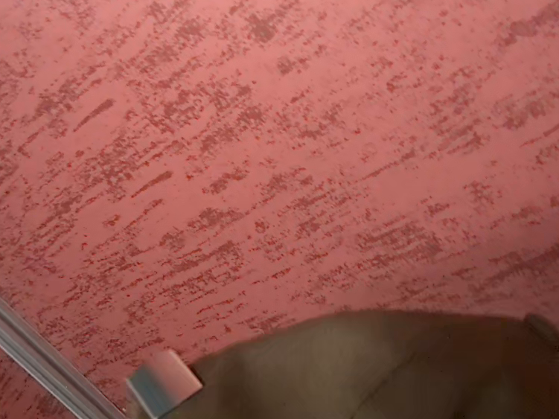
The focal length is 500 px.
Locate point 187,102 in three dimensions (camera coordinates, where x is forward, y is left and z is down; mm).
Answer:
(469, 86, -94)

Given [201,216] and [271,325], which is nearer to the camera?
[201,216]

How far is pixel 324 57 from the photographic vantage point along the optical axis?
16.45 inches

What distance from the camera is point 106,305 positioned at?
0.664 meters

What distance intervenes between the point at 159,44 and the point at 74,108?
12.4cm

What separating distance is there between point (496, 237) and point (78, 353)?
23.41 inches

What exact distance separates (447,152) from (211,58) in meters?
0.221

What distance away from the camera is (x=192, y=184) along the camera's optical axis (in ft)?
1.709

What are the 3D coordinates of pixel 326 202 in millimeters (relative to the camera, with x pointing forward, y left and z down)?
(496, -46, -6)

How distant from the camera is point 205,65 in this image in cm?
44.5

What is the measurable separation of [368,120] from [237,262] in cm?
22.0

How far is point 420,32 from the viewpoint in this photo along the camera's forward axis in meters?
0.391

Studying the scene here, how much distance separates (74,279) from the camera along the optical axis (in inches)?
25.66

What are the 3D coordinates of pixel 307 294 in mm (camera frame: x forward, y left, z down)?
(568, -32, 89)

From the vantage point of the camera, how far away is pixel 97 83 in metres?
0.482

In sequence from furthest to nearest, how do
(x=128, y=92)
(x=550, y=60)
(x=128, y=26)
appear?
(x=128, y=92), (x=128, y=26), (x=550, y=60)

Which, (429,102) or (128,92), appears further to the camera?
(128,92)

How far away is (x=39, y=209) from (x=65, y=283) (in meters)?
0.110

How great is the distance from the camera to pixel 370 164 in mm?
461

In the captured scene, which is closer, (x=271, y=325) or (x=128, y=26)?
(x=128, y=26)

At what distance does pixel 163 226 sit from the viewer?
563mm

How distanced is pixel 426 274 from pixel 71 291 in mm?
456

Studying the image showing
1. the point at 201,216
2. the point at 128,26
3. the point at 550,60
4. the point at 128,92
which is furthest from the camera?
the point at 201,216
